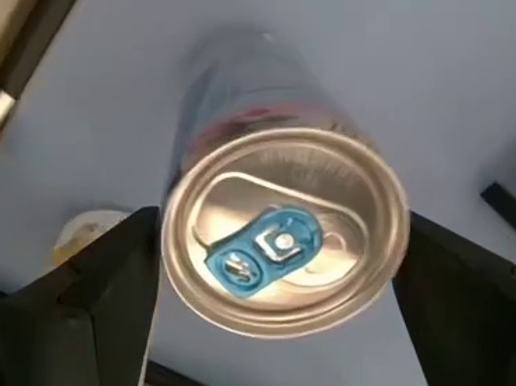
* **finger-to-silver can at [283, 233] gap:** 0.8 in
